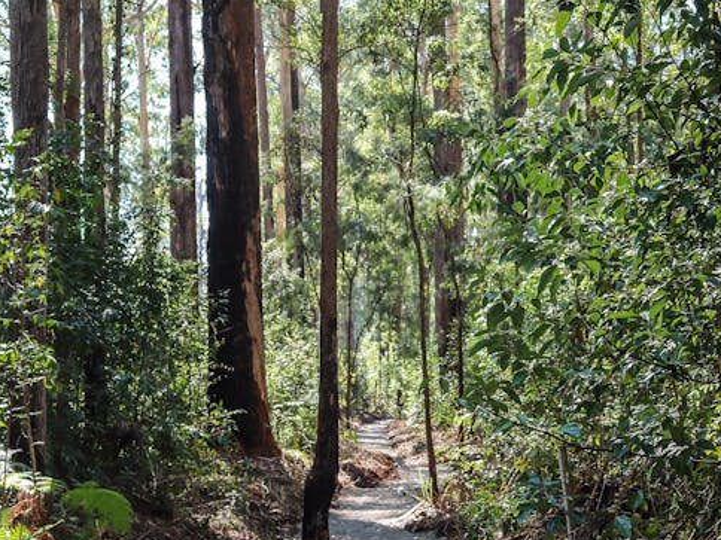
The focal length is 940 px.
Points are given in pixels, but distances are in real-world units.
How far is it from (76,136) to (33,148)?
121 centimetres

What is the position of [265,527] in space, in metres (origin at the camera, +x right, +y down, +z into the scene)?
(-0.95, 2.59, 9.35)

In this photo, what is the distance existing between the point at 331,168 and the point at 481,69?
12650 millimetres

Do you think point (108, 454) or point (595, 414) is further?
point (108, 454)

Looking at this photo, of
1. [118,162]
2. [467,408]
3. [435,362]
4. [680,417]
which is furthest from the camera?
[435,362]

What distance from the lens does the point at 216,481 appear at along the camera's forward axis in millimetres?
9288

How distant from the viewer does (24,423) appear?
5.99 metres

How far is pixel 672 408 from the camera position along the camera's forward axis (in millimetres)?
3594

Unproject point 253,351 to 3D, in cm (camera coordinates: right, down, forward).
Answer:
(-136, 105, 1190)

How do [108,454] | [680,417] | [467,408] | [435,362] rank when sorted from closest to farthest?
[680,417], [467,408], [108,454], [435,362]

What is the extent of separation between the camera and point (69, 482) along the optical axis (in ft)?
23.4

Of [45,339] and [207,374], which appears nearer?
[45,339]

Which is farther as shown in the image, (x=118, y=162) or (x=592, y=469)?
(x=118, y=162)

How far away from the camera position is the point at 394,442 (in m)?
24.5

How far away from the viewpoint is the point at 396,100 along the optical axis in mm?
16745

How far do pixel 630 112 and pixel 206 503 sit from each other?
20.7 ft

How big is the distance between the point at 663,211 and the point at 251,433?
28.9 ft

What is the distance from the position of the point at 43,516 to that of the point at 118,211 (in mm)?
4324

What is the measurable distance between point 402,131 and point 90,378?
10.7m

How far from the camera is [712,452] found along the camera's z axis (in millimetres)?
3589

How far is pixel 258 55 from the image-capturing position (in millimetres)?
28604

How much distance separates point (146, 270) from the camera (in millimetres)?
8706

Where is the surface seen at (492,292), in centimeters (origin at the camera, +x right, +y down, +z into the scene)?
(53, 9, 387)
